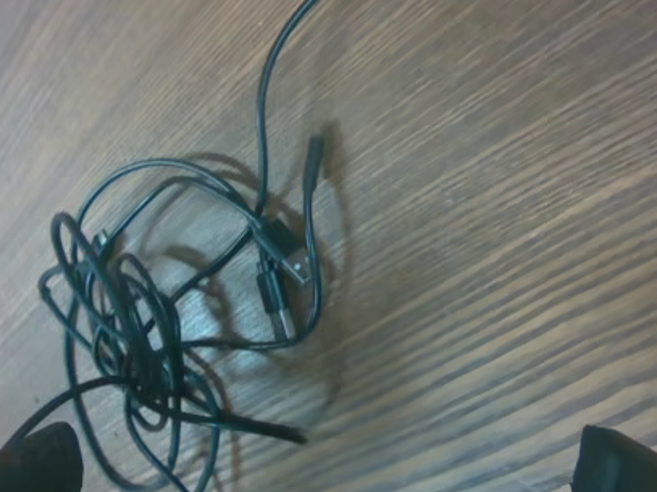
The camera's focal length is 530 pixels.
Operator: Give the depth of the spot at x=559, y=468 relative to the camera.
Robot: 0.16 meters
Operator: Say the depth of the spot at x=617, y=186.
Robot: 0.16 meters
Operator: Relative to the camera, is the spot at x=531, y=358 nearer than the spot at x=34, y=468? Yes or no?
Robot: No
